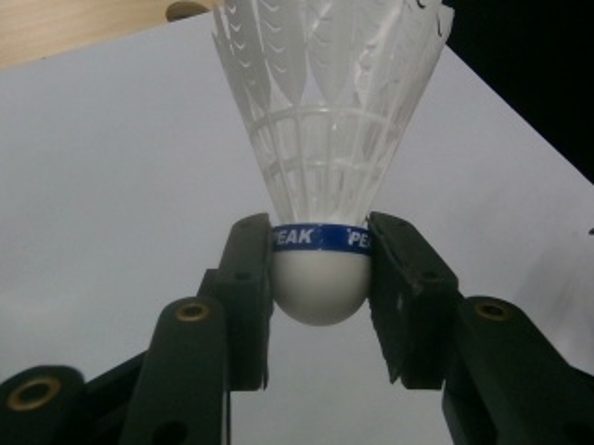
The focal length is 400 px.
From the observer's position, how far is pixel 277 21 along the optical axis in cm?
7.6

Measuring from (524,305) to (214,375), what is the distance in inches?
14.12

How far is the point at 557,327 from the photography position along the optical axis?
1.138ft

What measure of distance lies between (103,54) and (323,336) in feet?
0.927

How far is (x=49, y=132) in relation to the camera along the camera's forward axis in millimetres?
278

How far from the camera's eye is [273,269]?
0.300 ft

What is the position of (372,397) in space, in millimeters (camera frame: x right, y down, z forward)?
(50, 118, 273)

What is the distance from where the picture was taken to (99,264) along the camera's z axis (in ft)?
0.829

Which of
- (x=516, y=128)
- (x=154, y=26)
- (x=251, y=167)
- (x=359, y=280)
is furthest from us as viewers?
(x=516, y=128)

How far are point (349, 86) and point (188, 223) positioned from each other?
0.226 meters

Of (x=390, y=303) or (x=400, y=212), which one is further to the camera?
(x=400, y=212)

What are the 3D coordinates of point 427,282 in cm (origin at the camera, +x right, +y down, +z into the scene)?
(2.4, 1.1, 7.5)

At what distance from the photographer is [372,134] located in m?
0.082

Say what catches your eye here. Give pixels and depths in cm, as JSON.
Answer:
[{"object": "white shuttlecock", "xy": [323, 158], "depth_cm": 8.4}]

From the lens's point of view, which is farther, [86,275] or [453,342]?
[86,275]

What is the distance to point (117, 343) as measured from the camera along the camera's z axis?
23.7 cm

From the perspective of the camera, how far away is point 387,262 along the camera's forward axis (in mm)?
86

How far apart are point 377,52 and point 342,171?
24mm
